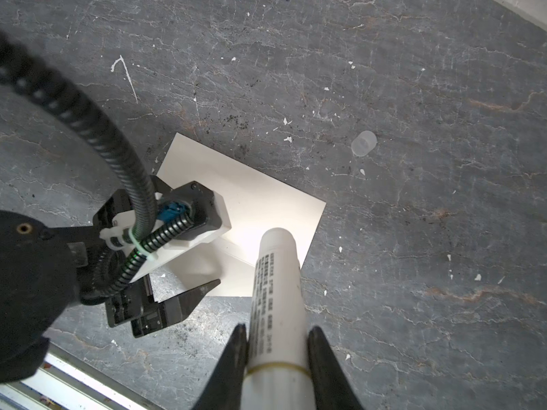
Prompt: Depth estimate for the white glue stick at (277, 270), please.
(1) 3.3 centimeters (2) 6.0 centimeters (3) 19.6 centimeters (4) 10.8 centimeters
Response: 4

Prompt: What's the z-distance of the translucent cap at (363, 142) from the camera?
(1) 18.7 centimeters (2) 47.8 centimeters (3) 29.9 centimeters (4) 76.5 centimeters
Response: 3

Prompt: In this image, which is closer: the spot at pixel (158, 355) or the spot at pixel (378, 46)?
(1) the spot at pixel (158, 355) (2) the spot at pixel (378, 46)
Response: 1

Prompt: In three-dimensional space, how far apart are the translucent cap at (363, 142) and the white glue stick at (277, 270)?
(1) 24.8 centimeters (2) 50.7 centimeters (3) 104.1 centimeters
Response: 1

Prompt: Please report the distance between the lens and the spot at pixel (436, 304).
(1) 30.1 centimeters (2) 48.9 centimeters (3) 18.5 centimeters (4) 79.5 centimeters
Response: 1

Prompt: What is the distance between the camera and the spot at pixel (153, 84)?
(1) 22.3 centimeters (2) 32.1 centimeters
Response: 2

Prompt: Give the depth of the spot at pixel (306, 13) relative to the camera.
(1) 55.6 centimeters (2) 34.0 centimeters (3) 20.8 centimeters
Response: 2

